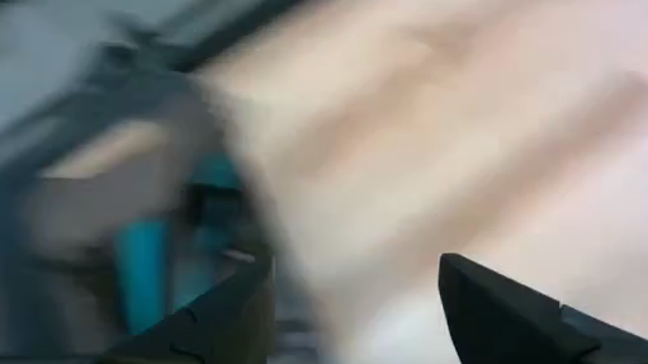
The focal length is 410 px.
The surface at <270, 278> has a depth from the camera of 9.4 centimetres.
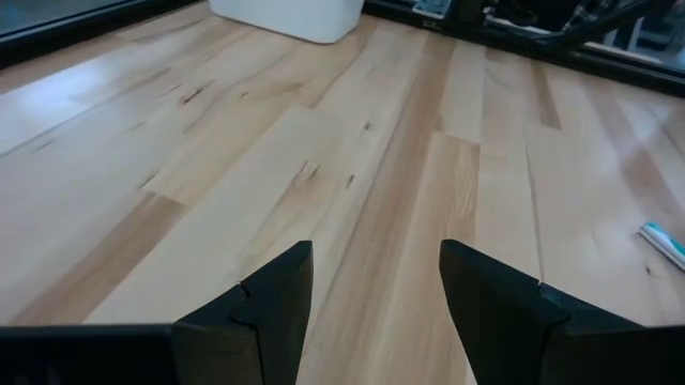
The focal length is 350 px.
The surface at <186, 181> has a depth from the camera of 23.1 centimetres.
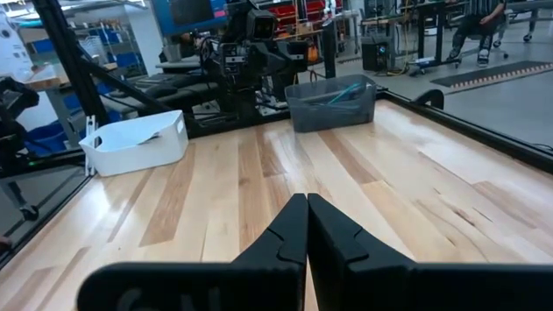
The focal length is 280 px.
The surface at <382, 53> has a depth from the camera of 417.4 centimetres.
